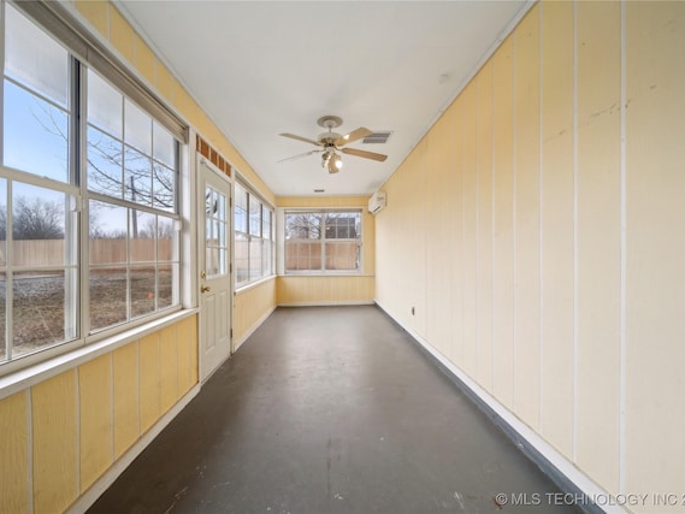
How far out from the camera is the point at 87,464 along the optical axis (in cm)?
124

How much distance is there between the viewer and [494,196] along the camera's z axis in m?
1.97

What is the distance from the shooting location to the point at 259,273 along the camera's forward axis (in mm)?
5046

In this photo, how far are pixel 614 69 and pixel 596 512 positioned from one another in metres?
2.01

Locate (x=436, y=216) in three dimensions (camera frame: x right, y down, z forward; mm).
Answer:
(1022, -453, 2938)

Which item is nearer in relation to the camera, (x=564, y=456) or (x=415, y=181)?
(x=564, y=456)

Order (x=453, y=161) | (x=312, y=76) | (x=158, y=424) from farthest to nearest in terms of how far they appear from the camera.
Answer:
1. (x=453, y=161)
2. (x=312, y=76)
3. (x=158, y=424)

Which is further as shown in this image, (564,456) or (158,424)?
(158,424)

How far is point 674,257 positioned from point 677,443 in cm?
68

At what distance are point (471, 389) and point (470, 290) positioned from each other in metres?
0.84

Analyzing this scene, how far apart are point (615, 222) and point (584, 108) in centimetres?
57

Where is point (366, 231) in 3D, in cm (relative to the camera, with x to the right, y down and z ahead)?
(55, -61, 632)

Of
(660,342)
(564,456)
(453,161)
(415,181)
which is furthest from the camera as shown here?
(415,181)

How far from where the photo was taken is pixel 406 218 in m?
3.98

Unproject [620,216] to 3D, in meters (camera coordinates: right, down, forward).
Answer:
(1.18, -0.18, 1.18)

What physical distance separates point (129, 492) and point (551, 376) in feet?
7.76

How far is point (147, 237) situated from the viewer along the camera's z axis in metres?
1.82

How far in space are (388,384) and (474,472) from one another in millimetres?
1033

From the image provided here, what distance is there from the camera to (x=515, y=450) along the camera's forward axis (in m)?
1.72

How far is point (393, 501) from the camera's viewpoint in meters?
1.34

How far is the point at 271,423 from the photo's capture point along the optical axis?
191cm

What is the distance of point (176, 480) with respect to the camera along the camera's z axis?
4.58 ft

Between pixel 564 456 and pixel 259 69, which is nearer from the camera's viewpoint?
pixel 564 456
